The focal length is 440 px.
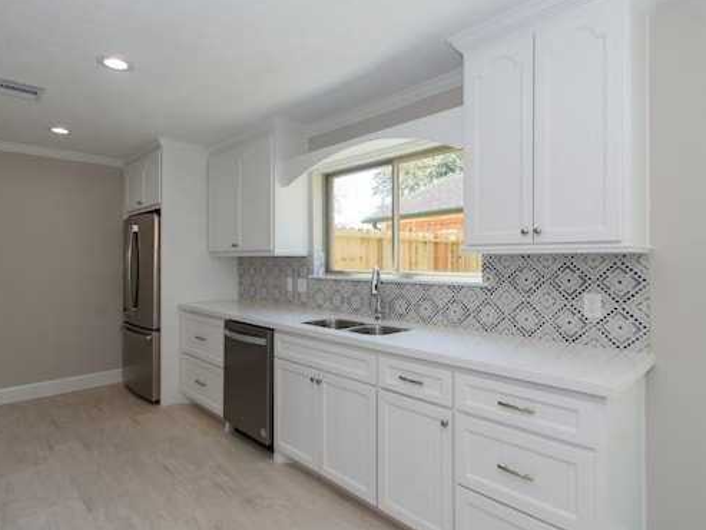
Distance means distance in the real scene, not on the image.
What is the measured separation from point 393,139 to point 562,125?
1019mm

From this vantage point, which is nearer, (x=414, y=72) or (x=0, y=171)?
(x=414, y=72)

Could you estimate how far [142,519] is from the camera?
220cm

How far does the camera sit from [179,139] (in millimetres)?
3780

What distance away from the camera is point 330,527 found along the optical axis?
7.09ft

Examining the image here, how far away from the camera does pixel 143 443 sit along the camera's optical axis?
10.0 feet

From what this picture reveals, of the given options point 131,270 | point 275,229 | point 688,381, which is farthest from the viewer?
point 131,270

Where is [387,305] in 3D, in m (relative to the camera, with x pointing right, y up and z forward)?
(0.23, -0.27, 2.95)

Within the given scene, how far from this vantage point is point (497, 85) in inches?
76.2

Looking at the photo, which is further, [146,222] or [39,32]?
[146,222]

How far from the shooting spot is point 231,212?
378 cm

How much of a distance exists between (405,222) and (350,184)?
67cm

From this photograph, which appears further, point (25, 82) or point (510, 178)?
point (25, 82)

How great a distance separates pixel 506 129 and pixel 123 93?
2308 mm

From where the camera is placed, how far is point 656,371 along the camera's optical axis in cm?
187

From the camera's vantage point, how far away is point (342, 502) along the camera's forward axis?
2.38 meters

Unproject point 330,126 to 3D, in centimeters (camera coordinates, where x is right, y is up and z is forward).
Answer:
(-18, 107, 332)

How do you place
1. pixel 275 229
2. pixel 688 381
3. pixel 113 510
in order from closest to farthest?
pixel 688 381
pixel 113 510
pixel 275 229

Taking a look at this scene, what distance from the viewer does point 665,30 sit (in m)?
1.81

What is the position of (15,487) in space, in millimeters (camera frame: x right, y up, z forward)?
(-1943, -1276, 2461)

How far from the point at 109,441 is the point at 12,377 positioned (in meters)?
1.61

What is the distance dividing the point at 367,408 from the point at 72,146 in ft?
12.1

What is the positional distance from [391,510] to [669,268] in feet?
5.28
